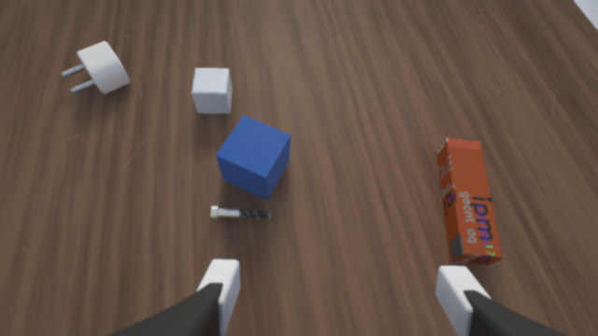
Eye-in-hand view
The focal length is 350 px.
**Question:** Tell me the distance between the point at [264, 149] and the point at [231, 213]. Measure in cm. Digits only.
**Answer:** 4.7

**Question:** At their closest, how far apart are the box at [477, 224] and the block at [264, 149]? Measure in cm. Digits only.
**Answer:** 11.0

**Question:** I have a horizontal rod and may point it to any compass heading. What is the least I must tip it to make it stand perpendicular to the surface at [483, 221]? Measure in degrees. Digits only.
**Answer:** 90

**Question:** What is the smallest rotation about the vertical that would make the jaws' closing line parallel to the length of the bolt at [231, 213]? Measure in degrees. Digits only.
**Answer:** 1

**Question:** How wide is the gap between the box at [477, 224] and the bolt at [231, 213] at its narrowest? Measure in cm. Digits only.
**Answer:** 11.8

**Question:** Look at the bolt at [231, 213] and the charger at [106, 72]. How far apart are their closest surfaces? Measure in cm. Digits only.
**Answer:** 12.6

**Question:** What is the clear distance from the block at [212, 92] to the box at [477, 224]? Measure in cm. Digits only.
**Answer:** 16.0

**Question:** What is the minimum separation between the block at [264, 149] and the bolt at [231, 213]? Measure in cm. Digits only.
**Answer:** 0.9

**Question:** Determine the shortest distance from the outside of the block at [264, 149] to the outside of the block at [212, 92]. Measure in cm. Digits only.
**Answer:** 3.0

